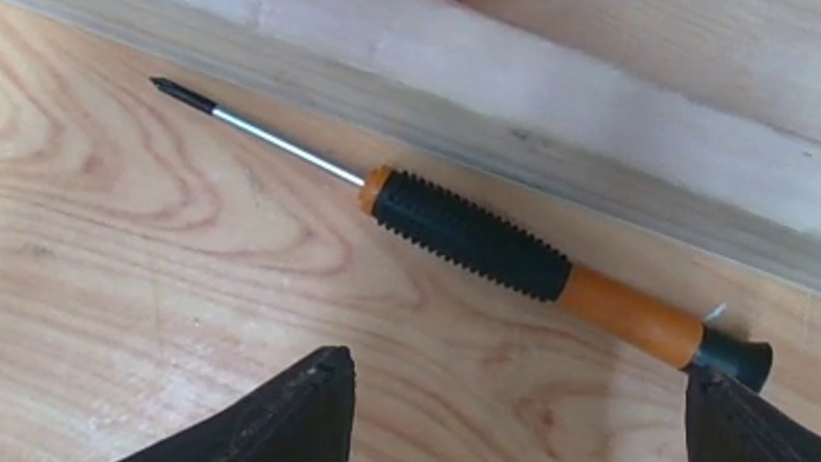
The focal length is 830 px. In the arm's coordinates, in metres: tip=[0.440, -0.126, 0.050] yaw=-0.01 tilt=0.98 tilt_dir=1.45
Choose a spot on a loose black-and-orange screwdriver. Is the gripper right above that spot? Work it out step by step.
Loose black-and-orange screwdriver: at (467, 239)
Spot straight below the gripper: (495, 374)
Error right in the picture ≈ -0.008 m
Error up in the picture ≈ 0.028 m
Picture right, in the arm's axes = (cos(yaw), sin(yaw)) = (cos(-0.01), sin(-0.01)) = (1.000, -0.010)
Picture up, in the arm's axes = (-sin(yaw), cos(yaw)) = (0.010, 1.000)
Move = error right · picture right + error up · picture up = -0.008 · (1.000, -0.010) + 0.028 · (0.010, 1.000) = (-0.008, 0.028) m
New position = tip + move = (0.440, -0.126) + (-0.008, 0.028) = (0.432, -0.098) m
Length of the move = √((-0.008)² + 0.028²) = 0.029 m
Lined up (within 0.02 m)? 0.029 ≥ 0.02, so no
